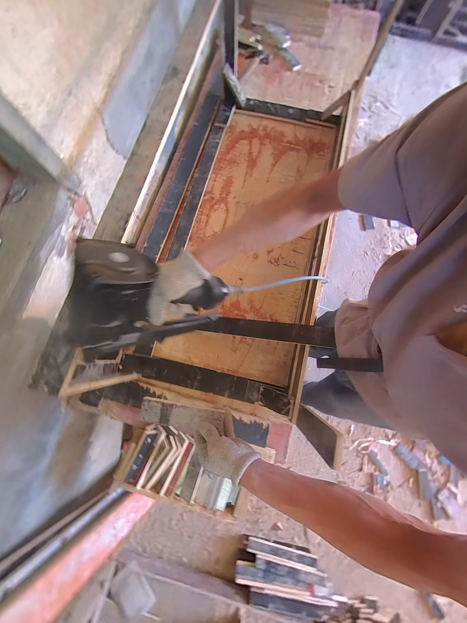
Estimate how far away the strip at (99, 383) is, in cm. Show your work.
Edge pixels: (59, 391), (140, 375)
True size ≈ 20.9 cm
Size in the image = √((140 − 59)² + (391 − 375)²) = 83 px
Focal length ≈ 210 px
Depth = focal length × true size ÷ size in the image = 210 × 20.9 ÷ 83 = 52.9 cm
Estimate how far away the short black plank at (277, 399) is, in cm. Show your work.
Edge pixels: (259, 391), (291, 407)
True size ≈ 11.3 cm
Size in the image = √((291 − 259)² + (407 − 391)²) = 36 px
Depth = focal length × true size ÷ size in the image = 210 × 11.3 ÷ 36 = 65.9 cm
